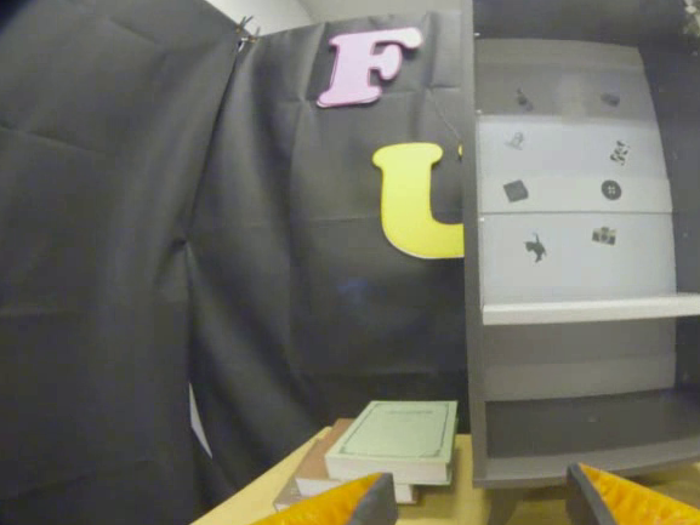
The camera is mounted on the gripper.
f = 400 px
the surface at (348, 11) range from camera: 153.2 centimeters.
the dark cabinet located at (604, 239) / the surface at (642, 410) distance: 34.4 centimeters.
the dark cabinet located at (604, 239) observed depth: 56.5 centimeters.
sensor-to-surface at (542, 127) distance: 62.8 centimeters.
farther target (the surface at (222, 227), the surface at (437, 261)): The surface at (222, 227).
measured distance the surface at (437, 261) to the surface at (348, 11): 156.9 centimeters.
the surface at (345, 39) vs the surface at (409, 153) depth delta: 15.1 centimeters.
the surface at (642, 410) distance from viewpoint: 42.0 centimeters.
